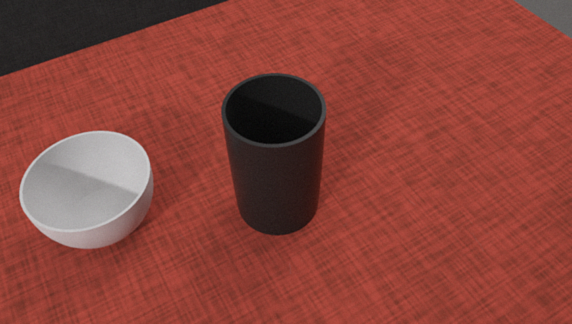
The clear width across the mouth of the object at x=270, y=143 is 74 mm.
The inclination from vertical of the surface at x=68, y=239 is 6 deg.
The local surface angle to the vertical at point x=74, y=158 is 13 deg.
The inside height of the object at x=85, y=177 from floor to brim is 56 mm.
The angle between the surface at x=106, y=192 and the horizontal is 1 deg.
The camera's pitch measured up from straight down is 39 deg.
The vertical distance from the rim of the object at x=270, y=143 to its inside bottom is 121 mm.
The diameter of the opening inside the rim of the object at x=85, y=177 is 103 mm.
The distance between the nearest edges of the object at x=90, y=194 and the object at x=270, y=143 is 68 mm.
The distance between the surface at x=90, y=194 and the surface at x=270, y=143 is 180 mm.
